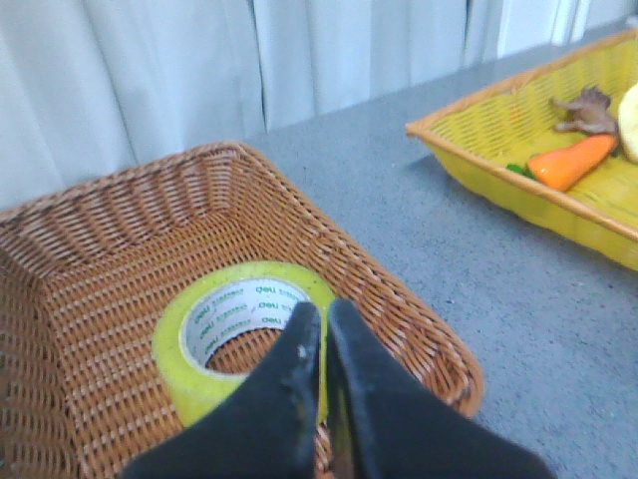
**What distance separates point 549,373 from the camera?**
12.8 inches

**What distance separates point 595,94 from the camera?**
22.3 inches

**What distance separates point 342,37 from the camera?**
25.2 inches

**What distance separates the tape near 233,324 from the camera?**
13.4 inches

